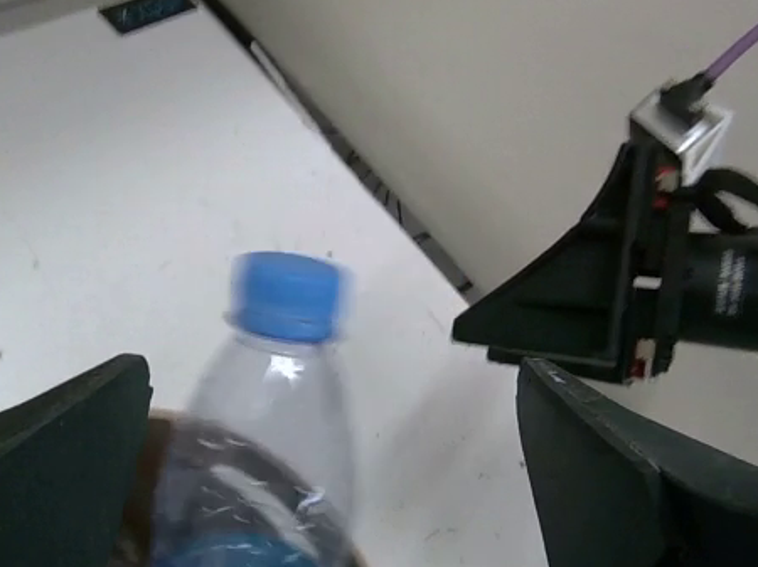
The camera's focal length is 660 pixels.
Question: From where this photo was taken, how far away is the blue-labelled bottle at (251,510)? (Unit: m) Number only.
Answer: 0.184

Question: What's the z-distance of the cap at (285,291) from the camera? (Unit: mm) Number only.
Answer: 186

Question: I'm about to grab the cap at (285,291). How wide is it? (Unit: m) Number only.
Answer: 0.030

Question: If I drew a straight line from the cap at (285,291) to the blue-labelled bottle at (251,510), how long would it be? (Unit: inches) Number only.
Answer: 2.4

